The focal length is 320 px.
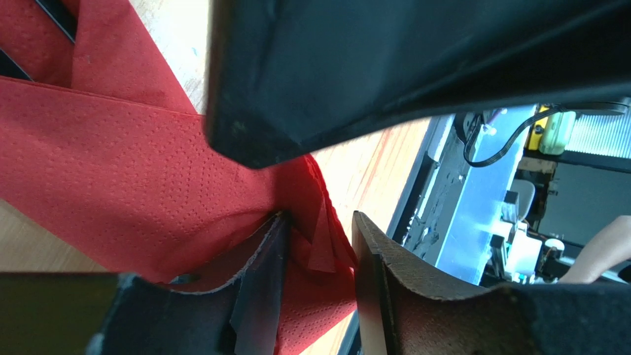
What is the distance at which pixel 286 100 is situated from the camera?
0.038 metres

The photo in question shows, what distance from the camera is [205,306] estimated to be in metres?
0.047

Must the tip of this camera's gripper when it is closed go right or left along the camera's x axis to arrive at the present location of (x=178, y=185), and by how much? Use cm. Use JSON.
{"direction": "left", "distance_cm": 4.1}

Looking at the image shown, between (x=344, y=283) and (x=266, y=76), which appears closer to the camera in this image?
(x=266, y=76)

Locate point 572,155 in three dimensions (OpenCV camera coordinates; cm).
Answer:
(285.2, -28.9, 358.0)

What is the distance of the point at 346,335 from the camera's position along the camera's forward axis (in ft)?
0.804

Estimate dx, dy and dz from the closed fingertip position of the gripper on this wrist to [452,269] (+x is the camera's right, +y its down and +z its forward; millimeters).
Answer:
(194, 111, 315)

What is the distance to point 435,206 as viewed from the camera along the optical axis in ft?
1.091

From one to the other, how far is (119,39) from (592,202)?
175.57 inches

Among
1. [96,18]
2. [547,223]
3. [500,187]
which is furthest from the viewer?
[547,223]

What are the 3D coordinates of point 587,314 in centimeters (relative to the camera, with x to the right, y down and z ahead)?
(2.6, 1.3, 3.1)

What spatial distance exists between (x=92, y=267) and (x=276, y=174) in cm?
6.6

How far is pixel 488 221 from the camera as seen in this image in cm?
64.4

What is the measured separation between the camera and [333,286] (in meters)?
0.128

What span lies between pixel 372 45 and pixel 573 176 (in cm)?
452.2

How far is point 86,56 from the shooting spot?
7.7 centimetres

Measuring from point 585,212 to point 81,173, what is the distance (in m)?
4.432

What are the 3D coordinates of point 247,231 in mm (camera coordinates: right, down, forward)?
(-28, 19, 122)

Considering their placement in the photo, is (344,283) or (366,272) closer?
(366,272)

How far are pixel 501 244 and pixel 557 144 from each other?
11.793ft

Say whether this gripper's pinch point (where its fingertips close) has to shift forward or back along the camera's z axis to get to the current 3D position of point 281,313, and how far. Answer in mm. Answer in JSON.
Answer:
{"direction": "back", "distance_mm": 25}

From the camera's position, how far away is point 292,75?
35 millimetres

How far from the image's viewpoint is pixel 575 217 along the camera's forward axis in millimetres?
3436

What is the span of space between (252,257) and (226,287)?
0.092 ft

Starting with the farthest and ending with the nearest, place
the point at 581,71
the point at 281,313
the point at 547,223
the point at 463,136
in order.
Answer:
the point at 547,223 > the point at 463,136 > the point at 281,313 > the point at 581,71

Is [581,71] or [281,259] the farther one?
[281,259]

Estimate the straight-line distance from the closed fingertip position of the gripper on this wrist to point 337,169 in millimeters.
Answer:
42
